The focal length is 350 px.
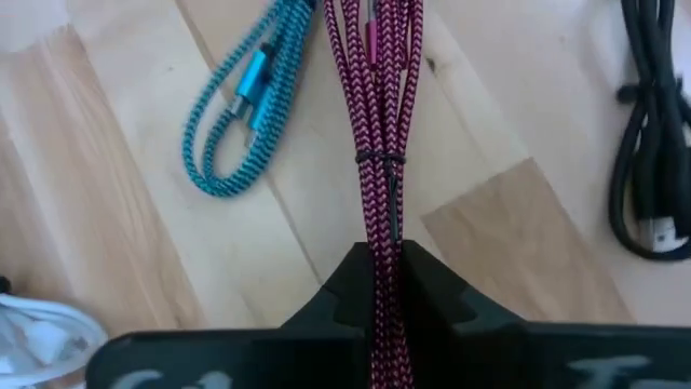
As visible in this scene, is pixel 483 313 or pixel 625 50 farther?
pixel 625 50

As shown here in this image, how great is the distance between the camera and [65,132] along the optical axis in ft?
0.484

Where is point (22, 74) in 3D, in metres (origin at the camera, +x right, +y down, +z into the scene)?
(-0.145, -0.055, 0.154)

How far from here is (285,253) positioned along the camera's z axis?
0.131 m

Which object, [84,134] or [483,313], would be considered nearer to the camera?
[483,313]

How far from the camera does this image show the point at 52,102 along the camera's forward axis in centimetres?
15.0

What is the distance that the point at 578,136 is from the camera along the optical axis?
126mm

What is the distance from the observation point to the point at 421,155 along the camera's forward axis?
0.131 meters

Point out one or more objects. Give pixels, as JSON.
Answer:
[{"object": "teal cable", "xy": [243, 119]}, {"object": "maroon-red cable", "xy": [380, 97]}]

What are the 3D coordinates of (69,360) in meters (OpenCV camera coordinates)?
(-0.097, 0.056, 0.120)

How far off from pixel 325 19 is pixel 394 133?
0.223 ft

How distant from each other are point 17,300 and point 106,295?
28 mm

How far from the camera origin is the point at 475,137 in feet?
0.426

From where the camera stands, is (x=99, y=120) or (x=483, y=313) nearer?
(x=483, y=313)

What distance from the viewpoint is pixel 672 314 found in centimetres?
11.6

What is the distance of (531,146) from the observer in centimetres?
12.7

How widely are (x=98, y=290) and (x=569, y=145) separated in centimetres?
18.8

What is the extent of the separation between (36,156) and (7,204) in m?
0.023
